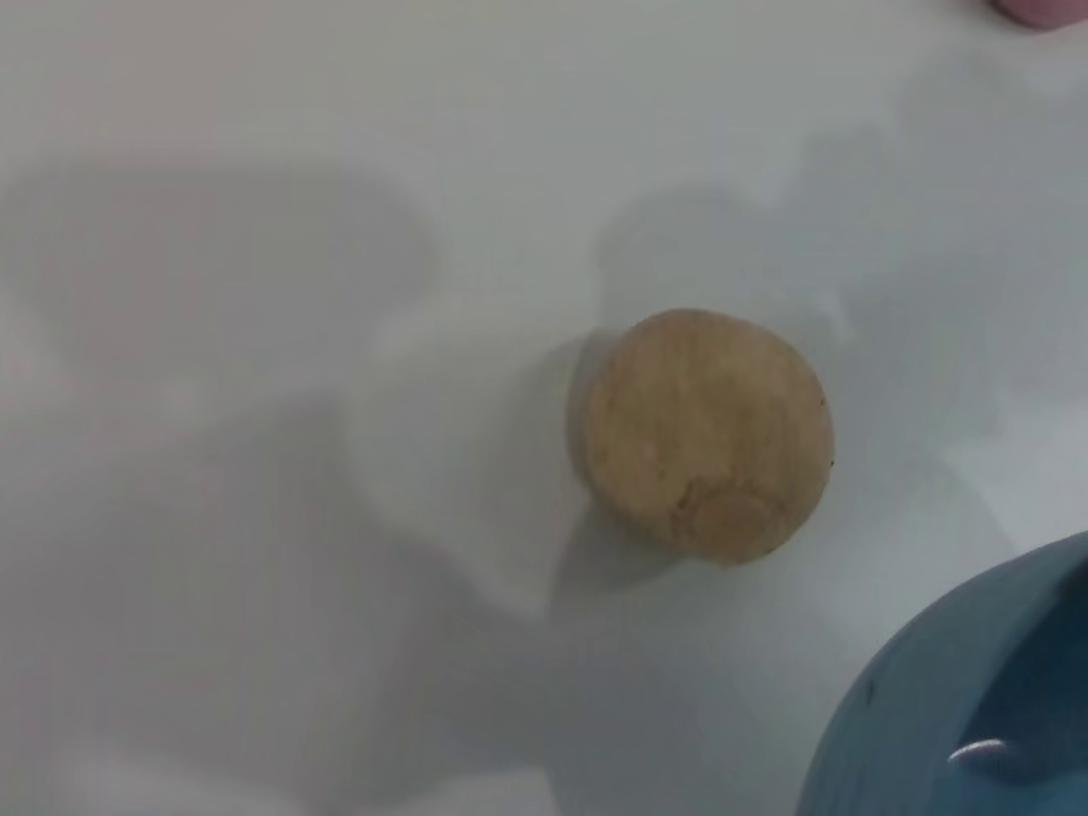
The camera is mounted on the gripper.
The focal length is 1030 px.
How wide does the small beige ball near (708, 441) measure? Report lengths in centimeters. Roughly is fine. Return JSON. Answer: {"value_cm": 6}
Estimate the camera's range to the small beige ball near (708, 441). Report lengths in centimeters. Roughly is fine. Return JSON. Answer: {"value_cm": 24}
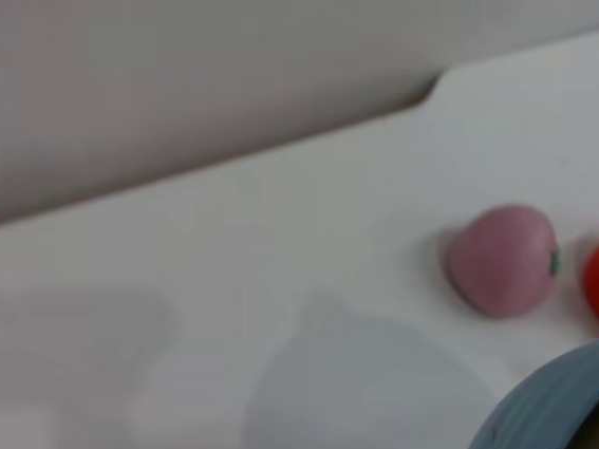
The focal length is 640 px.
How wide does the pink round fruit near (504, 259) measure? Report lengths in centimeters. Roughly is fine. Return JSON. Answer: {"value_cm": 6}
Estimate the camera's range to the pink round fruit near (504, 259). Report lengths in centimeters. Roughly is fine. Return JSON. Answer: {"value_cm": 37}
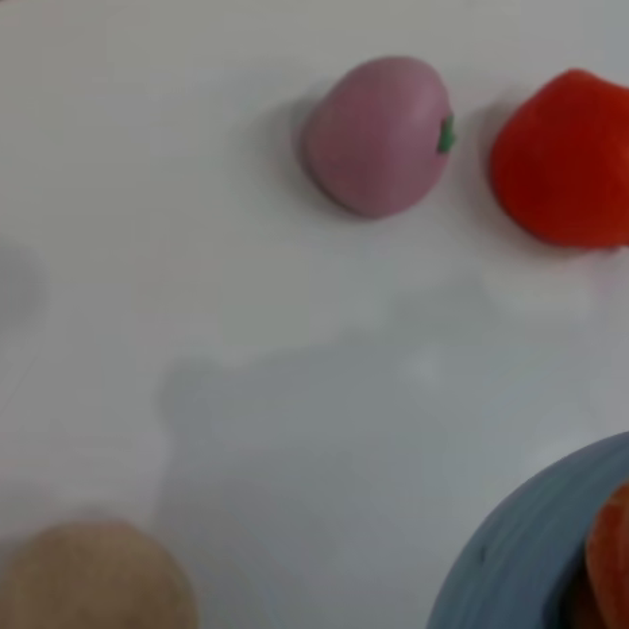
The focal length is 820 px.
Estimate the camera's range to the pink round fruit near (377, 142). Report lengths in centimeters. Roughly is fine. Return JSON. Answer: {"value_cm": 34}
